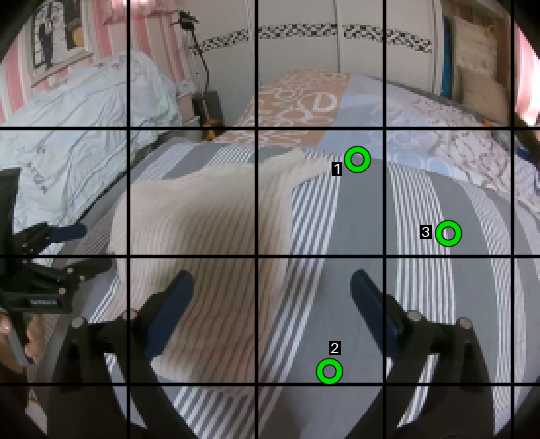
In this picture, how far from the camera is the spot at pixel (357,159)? 35.6 cm.
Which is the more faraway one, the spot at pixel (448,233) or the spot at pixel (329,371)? The spot at pixel (448,233).
